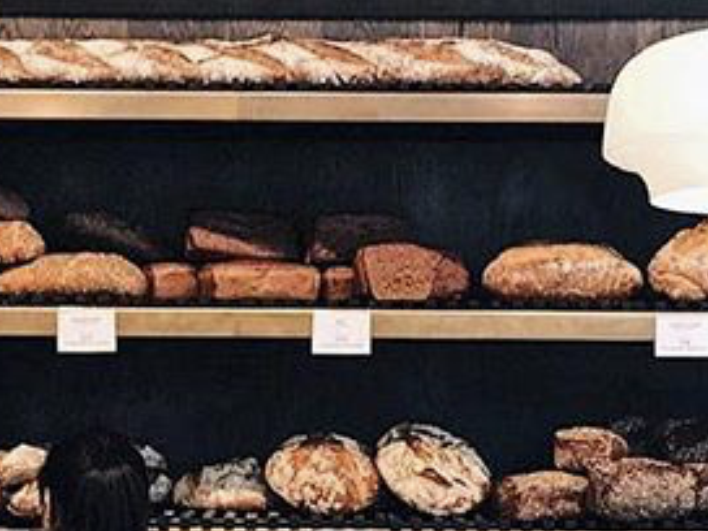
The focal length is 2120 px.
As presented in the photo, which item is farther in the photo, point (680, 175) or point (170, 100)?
point (170, 100)

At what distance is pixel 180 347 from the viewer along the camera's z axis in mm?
4418

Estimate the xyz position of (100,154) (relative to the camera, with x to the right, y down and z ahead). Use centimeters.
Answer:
(-53, -23, 446)

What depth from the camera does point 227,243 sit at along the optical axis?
4145 mm

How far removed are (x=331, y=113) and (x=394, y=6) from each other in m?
0.54

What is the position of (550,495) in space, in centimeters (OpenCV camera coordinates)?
(37, 44, 403)

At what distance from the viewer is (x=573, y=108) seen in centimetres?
399

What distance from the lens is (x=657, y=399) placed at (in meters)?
4.42

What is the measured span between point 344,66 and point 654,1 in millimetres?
752

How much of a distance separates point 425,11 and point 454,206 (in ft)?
1.35

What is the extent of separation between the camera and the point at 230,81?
13.3ft

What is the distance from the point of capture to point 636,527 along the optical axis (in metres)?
3.96

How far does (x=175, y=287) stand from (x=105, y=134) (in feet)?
1.65

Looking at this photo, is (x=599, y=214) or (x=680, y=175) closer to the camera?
(x=680, y=175)

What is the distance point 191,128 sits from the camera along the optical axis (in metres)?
4.36

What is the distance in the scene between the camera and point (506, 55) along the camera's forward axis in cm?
410

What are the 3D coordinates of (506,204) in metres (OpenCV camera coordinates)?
(0.32, -0.13, 4.44)

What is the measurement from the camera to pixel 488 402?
4425mm

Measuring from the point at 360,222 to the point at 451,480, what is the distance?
1.80ft

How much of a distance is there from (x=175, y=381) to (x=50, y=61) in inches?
29.1

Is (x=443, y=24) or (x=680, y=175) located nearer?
(x=680, y=175)
